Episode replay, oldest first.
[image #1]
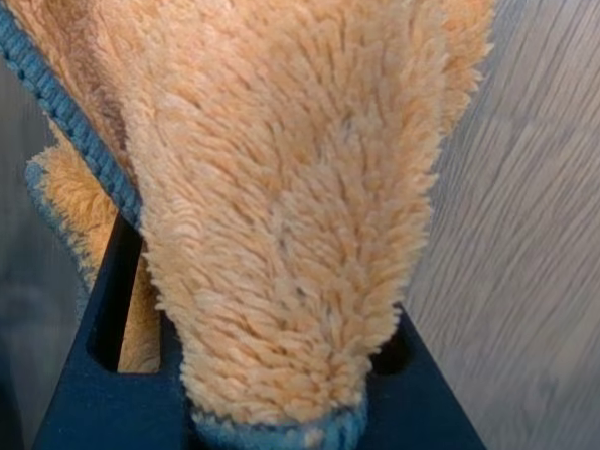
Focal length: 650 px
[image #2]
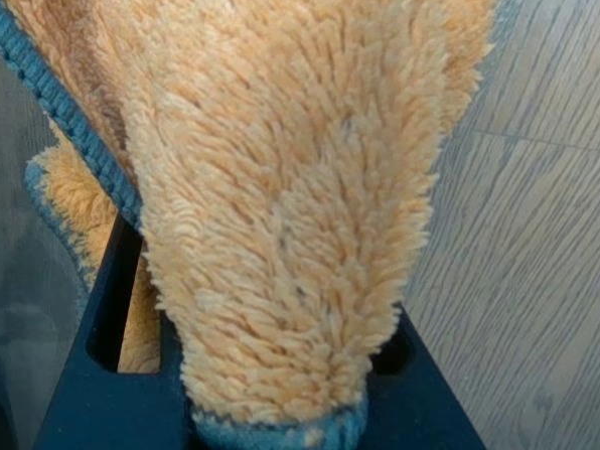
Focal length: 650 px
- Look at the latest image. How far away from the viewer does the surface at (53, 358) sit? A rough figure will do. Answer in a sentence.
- From the lens, the surface at (53, 358) is about 488 mm away.
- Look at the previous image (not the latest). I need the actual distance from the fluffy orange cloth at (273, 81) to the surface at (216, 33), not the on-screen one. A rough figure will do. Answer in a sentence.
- The distance separating the fluffy orange cloth at (273, 81) and the surface at (216, 33) is roughly 7 mm.
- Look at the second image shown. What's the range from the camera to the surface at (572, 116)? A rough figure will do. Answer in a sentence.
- The surface at (572, 116) has a depth from the camera of 427 mm.
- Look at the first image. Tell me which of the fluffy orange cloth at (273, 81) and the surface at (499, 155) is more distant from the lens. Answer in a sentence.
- Of the fluffy orange cloth at (273, 81) and the surface at (499, 155), the one with the larger depth is the surface at (499, 155).
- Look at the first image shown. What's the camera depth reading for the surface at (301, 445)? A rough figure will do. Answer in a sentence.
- The surface at (301, 445) is at a depth of 69 mm.
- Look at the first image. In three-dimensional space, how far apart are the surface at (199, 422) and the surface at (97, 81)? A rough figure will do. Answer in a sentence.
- In the real scene, the surface at (199, 422) and the surface at (97, 81) are separated by 42 mm, point to point.
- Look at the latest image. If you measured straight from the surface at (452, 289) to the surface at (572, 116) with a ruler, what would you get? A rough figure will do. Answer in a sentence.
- The real-world distance between the surface at (452, 289) and the surface at (572, 116) is approximately 137 mm.
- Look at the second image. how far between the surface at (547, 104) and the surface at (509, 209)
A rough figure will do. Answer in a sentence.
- The distance separating the surface at (547, 104) and the surface at (509, 209) is roughly 72 mm.
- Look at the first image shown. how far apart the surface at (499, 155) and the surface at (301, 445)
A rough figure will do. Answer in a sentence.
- The real-world distance between the surface at (499, 155) and the surface at (301, 445) is approximately 390 mm.
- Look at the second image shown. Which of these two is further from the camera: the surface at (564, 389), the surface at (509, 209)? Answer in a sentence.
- When the surface at (564, 389) and the surface at (509, 209) are compared by camera distance, the farther is the surface at (564, 389).
